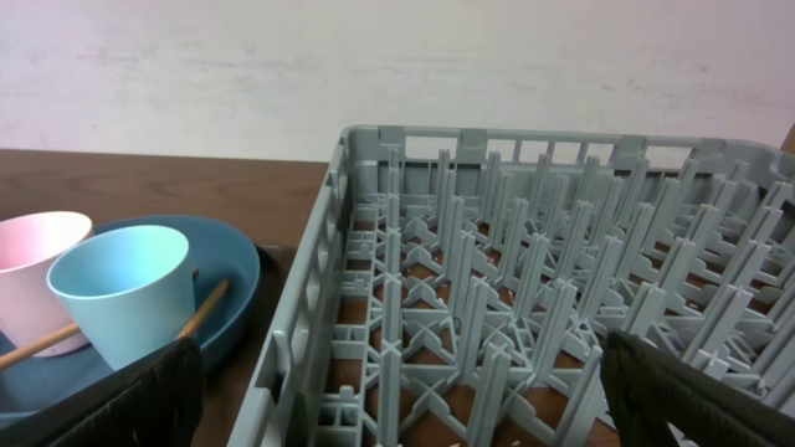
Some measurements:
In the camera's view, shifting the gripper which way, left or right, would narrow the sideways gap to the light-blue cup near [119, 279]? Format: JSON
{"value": "left"}
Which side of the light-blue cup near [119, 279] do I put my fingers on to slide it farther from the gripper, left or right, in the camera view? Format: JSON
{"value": "right"}
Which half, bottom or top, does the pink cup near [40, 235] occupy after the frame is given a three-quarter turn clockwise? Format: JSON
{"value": "bottom"}
